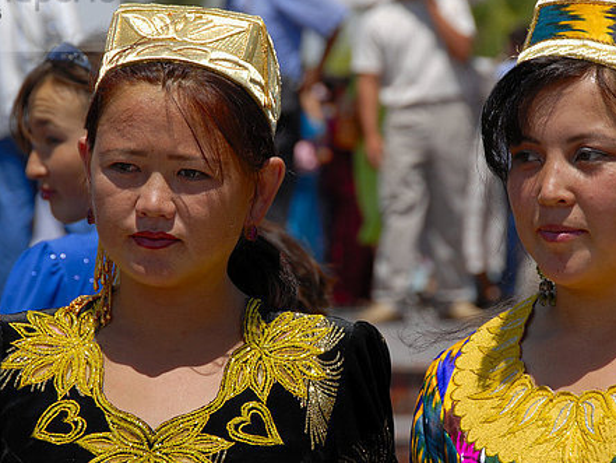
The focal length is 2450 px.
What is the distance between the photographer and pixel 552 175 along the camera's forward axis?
451cm

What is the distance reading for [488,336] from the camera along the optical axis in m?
5.03

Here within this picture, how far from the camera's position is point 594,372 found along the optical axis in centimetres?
462

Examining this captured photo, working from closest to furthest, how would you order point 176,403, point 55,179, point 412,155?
point 176,403 → point 55,179 → point 412,155

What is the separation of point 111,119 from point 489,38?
7343 cm

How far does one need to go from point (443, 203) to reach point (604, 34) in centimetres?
1021

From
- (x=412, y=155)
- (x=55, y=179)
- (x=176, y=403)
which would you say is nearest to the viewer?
(x=176, y=403)

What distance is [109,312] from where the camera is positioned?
16.7ft

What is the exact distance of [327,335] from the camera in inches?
198

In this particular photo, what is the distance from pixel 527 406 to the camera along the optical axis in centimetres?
463

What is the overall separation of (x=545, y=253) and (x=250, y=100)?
709mm

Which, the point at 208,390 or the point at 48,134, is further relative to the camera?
the point at 48,134

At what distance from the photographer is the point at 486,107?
497 cm

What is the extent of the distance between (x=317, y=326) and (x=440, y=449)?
44 centimetres

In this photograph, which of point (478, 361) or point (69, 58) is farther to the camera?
point (69, 58)

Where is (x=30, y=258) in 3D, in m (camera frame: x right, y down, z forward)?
(-0.72, 0.07, 6.34)

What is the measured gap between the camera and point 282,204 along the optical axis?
9907 mm

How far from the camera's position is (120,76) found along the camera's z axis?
4.87 meters

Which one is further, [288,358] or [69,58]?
[69,58]

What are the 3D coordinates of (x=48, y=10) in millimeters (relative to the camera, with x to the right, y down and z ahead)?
(-1301, -1106, 12283)

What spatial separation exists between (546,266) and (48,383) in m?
1.01

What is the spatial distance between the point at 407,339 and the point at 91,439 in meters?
1.34

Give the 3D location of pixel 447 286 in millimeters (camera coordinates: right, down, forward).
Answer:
(847, 330, 14845)
